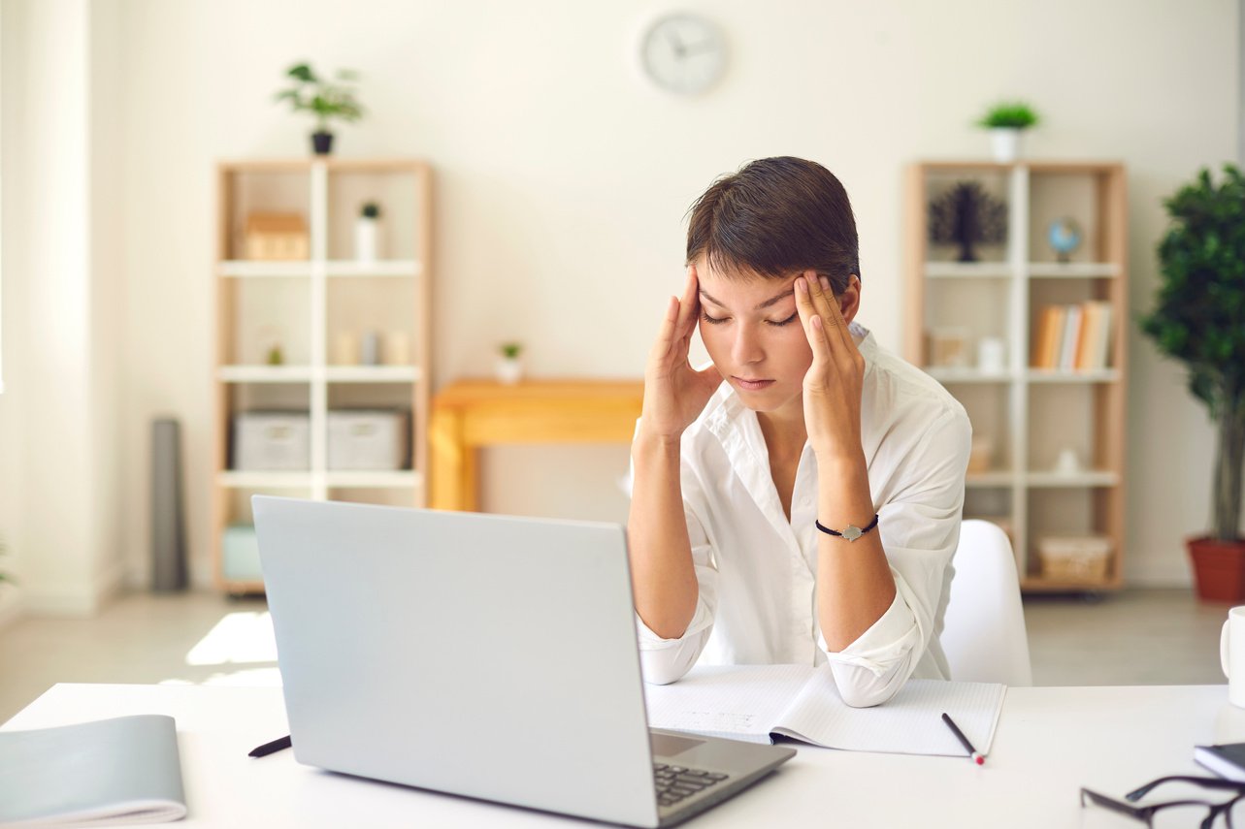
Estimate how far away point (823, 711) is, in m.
1.32
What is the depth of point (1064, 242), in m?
4.87
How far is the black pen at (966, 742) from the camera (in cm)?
119.6
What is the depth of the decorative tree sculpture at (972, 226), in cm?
486.7
